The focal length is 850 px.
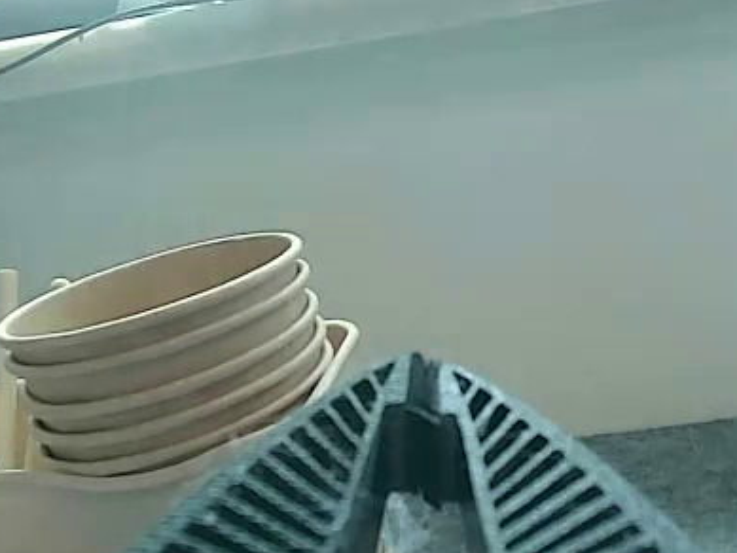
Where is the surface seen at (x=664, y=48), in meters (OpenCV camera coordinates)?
(0.155, -0.120, 0.428)

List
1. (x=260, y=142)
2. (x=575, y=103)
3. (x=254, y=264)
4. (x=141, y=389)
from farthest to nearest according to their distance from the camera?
(x=260, y=142)
(x=575, y=103)
(x=254, y=264)
(x=141, y=389)

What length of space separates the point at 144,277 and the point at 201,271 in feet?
0.055

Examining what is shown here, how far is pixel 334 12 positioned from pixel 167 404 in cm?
28.3

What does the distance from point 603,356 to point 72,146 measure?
328 millimetres

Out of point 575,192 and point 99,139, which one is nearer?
point 575,192

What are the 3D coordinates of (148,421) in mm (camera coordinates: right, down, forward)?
(-48, 32, 200)

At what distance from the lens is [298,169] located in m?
0.490

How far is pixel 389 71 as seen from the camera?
0.462m

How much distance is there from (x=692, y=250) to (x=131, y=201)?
1.057 feet

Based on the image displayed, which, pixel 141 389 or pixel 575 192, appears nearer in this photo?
pixel 141 389

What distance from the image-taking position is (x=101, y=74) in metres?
0.469

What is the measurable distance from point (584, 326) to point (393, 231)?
0.404 ft

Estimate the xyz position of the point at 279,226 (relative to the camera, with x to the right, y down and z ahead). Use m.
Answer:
(-0.051, -0.029, 0.503)

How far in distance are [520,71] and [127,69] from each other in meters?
0.207

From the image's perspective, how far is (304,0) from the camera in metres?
0.431

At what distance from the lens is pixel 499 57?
44.7cm

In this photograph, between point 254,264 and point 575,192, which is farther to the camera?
point 575,192

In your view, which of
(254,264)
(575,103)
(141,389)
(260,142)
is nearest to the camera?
(141,389)

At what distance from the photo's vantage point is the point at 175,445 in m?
0.201

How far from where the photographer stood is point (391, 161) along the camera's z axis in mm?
478

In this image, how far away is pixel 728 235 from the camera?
17.78 inches

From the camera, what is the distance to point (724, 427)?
1.554ft
